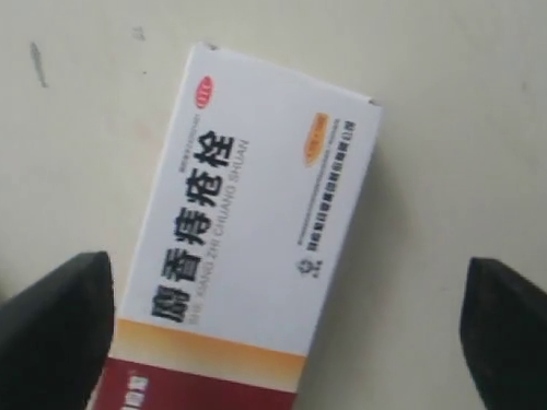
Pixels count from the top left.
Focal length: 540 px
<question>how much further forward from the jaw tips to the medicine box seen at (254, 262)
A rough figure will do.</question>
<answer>Approximately 3 cm</answer>
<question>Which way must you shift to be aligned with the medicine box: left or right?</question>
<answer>Left</answer>
